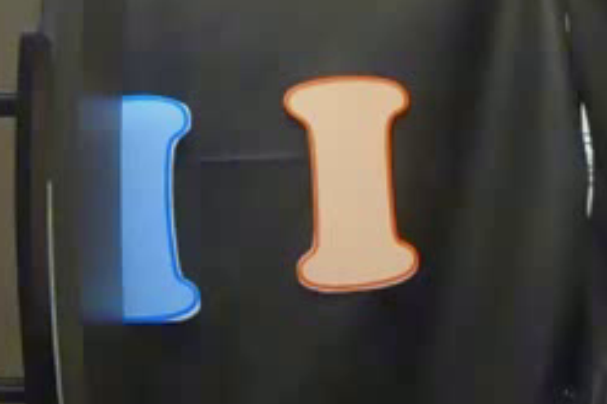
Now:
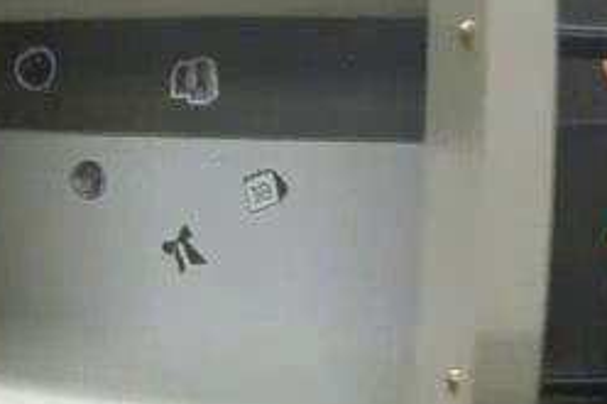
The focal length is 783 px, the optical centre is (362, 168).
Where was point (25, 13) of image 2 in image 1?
out of view
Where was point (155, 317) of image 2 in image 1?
out of view
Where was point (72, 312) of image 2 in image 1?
out of view
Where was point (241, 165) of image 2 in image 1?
out of view
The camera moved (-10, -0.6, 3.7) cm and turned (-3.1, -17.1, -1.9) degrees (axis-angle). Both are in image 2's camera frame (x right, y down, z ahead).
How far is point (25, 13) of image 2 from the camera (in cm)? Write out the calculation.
In image 1: out of view, so can't triangulate
Depth ≈ 69.8 cm
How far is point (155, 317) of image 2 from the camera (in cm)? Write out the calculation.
In image 1: out of view, so can't triangulate
Depth ≈ 70.2 cm
